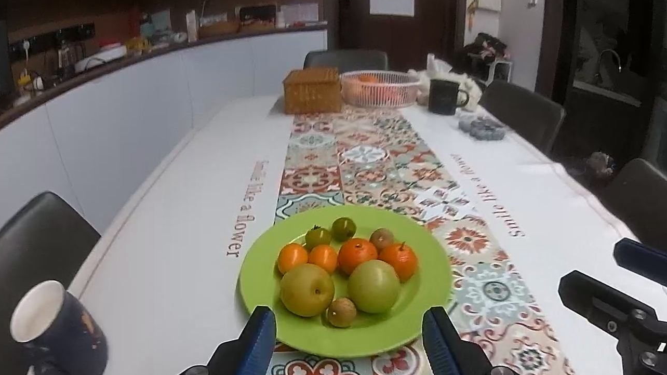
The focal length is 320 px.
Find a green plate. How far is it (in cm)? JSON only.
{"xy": [374, 334], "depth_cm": 26.5}
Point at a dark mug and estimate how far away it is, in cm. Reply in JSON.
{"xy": [443, 100], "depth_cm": 81.7}
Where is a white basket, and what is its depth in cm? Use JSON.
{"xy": [394, 91], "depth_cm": 83.8}
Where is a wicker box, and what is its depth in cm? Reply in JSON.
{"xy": [310, 91], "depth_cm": 80.1}
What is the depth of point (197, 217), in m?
0.44
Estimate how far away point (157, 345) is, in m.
0.26
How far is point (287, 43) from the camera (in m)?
1.61
